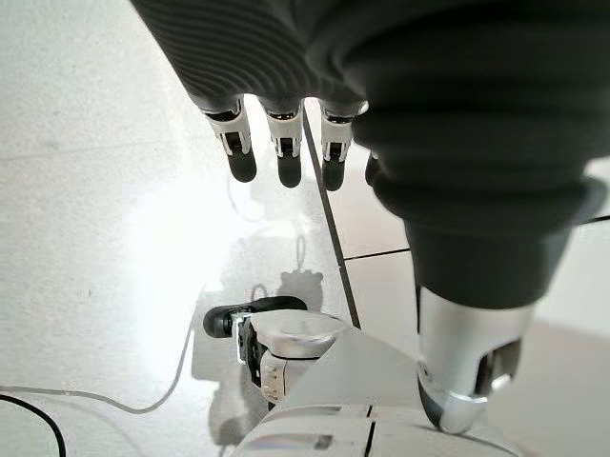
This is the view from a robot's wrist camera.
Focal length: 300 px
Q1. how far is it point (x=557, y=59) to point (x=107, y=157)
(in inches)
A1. The direct distance between point (x=557, y=59) and point (x=107, y=157) works out to 27.2in.

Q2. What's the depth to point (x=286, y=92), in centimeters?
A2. In camera coordinates, point (x=286, y=92) has a depth of 9.0cm.

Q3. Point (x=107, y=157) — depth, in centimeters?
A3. Point (x=107, y=157) has a depth from the camera of 56.9cm.

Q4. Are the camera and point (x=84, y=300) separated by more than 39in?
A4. no

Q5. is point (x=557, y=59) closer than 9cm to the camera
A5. yes

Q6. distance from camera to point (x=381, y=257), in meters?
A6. The camera sees point (x=381, y=257) at a depth of 0.533m.

